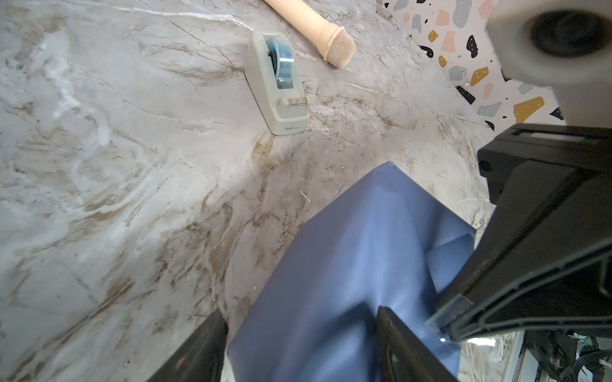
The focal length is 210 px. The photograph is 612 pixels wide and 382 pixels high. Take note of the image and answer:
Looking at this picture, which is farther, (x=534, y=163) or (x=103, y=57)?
(x=103, y=57)

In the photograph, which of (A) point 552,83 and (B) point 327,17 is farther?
(B) point 327,17

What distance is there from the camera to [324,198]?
0.267 meters

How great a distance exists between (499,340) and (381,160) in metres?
0.270

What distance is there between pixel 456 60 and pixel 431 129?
0.889ft

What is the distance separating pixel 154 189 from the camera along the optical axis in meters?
0.206

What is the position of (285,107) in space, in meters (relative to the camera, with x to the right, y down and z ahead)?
(-0.019, -0.102, 0.248)

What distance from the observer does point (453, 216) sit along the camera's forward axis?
0.415 ft

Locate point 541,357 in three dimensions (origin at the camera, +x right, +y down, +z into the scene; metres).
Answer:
(0.320, 0.193, 0.284)

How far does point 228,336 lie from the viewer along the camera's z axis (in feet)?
0.604

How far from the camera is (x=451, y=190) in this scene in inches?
14.02

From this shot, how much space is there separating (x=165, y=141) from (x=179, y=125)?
0.080 feet

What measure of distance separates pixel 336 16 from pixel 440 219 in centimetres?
47.5

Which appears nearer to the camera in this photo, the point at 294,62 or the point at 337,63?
the point at 294,62

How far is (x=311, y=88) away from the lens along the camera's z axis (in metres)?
0.331

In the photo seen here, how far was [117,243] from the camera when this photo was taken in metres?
0.182

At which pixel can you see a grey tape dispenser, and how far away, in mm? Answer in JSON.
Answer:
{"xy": [278, 83], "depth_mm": 262}

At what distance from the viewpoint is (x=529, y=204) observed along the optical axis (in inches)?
3.58
